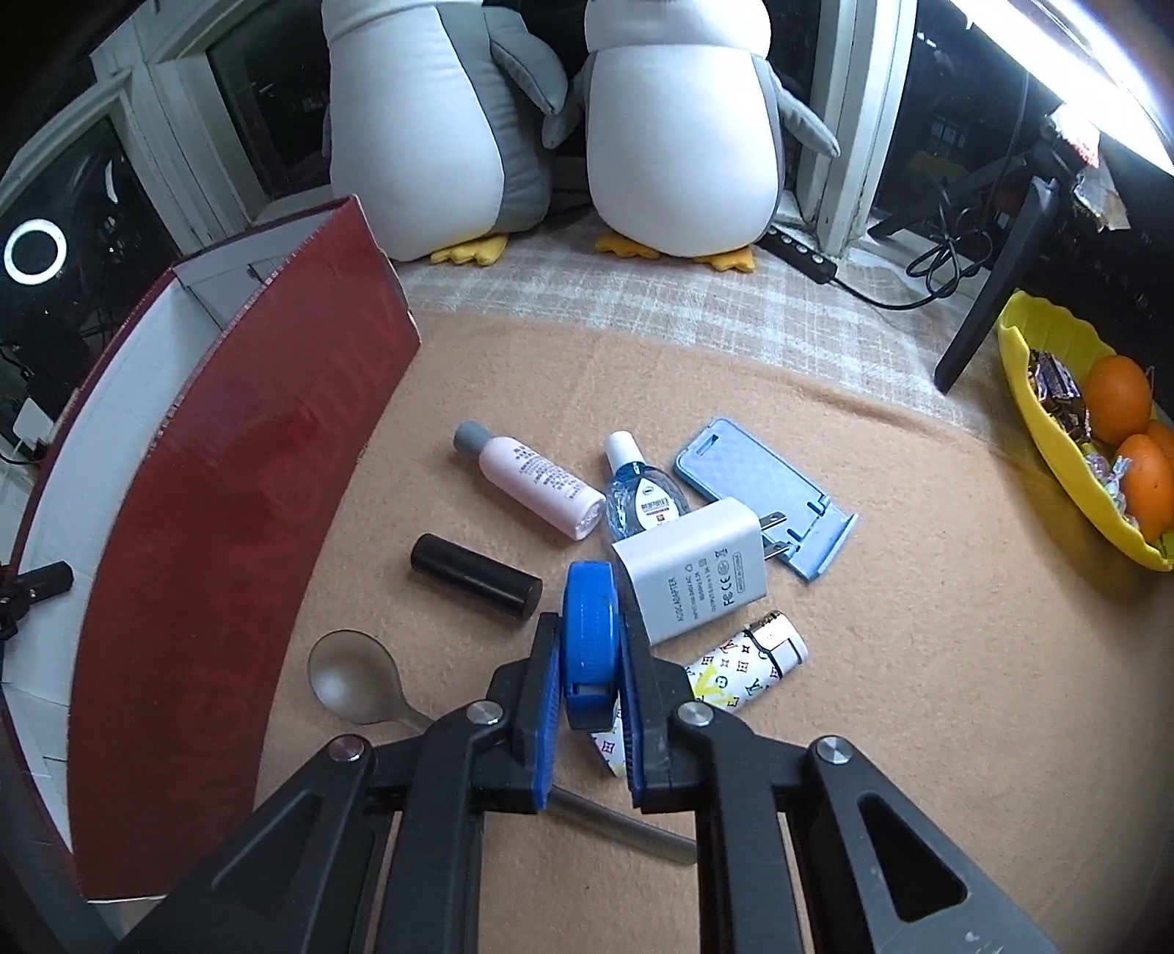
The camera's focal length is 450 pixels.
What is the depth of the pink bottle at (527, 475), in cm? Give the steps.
Real size ≈ 2.1 cm
Endpoints: (513, 499), (541, 455)
Size in the image = √((541 - 513)² + (499 - 455)²) = 52 px
Distance = focal length · real size / size in the image = 450 · 2.1 / 52 = 18.2 cm
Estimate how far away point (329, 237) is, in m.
0.144
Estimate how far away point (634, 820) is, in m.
0.132
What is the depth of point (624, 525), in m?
0.169
